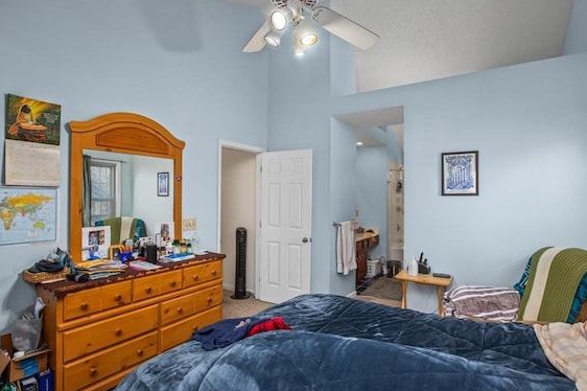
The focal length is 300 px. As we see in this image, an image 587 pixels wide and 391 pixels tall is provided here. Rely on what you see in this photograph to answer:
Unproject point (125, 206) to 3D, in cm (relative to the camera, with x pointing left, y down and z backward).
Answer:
(151, 10, -270)

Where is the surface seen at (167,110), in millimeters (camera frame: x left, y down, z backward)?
(1298, -881, -3085)

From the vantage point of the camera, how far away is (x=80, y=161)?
7.81ft

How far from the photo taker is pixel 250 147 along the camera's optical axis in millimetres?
4054

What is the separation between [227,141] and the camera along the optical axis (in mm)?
3730

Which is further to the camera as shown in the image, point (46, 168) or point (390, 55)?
point (390, 55)

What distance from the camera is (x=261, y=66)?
4230 millimetres

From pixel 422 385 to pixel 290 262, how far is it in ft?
10.7

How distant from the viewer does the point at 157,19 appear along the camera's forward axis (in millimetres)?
2941

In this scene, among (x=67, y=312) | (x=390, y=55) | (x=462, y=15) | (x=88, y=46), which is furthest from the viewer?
(x=390, y=55)

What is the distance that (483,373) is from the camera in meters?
0.82

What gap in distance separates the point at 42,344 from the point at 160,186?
4.93ft

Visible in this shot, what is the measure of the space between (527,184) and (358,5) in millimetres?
2779

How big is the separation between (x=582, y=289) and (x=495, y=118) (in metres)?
1.72

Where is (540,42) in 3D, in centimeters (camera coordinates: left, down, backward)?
(-309, -191, -363)

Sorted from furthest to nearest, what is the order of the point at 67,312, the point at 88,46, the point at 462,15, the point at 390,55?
the point at 390,55 > the point at 462,15 > the point at 88,46 > the point at 67,312

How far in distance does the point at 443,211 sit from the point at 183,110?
300 cm

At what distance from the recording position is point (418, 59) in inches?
169

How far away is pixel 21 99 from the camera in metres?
2.08

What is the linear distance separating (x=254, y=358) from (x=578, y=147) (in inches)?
125

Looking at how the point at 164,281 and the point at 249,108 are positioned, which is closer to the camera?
the point at 164,281

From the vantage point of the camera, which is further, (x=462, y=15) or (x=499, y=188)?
(x=462, y=15)

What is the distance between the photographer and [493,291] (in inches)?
103
